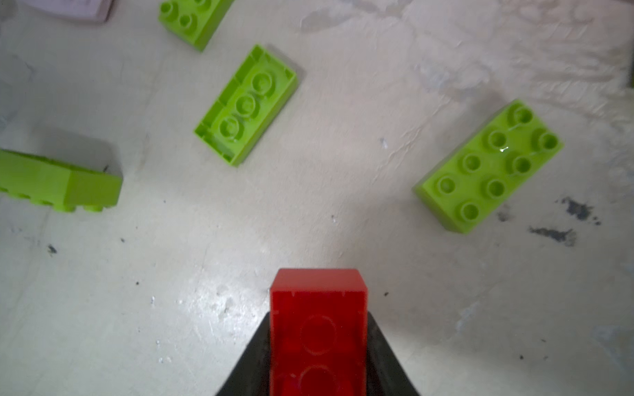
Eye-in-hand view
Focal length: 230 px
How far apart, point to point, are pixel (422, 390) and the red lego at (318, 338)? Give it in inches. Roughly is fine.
Estimated: 4 inches.

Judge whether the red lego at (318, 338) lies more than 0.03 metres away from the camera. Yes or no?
Yes.

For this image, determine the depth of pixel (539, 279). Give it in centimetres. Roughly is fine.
Estimated at 13 centimetres.

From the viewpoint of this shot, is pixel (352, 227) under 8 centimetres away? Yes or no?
No.

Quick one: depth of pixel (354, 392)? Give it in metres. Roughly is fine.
It's 0.07 metres away.

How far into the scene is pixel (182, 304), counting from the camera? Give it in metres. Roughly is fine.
It's 0.15 metres away.

